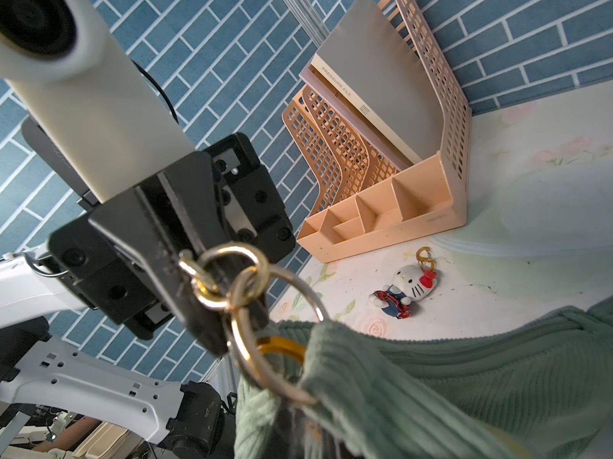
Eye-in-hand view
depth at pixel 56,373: 296 mm
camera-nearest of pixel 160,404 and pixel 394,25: pixel 160,404
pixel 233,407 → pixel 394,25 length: 737 mm
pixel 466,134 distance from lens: 510 mm
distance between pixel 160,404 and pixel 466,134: 670 mm
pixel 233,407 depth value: 478 mm
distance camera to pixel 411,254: 439 mm
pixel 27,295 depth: 238 mm
